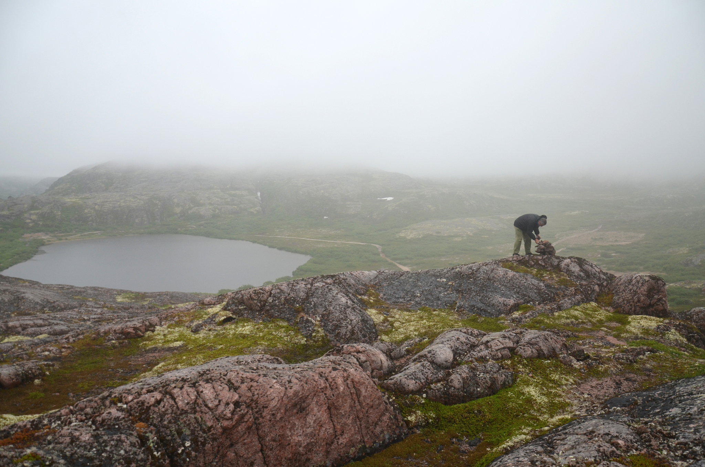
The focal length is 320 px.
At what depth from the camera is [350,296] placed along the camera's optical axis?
88.4 feet

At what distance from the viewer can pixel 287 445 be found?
11.0 metres

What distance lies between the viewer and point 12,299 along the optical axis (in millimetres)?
37188

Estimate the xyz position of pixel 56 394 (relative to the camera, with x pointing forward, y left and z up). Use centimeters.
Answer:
(1521, 1407, -764)

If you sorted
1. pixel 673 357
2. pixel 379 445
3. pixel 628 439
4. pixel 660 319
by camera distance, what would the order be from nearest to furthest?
pixel 628 439 → pixel 379 445 → pixel 673 357 → pixel 660 319

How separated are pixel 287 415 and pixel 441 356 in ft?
27.8

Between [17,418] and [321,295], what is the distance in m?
17.5

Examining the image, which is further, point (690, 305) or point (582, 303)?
point (690, 305)

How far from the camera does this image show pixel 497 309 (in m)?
26.0

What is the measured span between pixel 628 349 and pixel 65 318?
45.2 meters

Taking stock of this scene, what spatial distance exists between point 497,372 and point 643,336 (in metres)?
12.8

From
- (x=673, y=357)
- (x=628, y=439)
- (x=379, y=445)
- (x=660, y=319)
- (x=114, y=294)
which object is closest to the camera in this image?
(x=628, y=439)

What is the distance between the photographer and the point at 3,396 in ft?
47.2

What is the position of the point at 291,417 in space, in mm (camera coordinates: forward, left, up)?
(11500, 2185, -6616)

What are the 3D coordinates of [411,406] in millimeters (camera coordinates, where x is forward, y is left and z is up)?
(13781, -2559, -7469)

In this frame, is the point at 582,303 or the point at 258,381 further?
the point at 582,303

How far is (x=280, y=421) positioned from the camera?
37.0 feet

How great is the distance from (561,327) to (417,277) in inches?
515

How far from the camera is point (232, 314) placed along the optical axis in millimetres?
25609

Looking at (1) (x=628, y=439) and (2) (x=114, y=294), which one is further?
(2) (x=114, y=294)

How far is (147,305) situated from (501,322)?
45241mm

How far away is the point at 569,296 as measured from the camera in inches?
1063

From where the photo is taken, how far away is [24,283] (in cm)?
5144
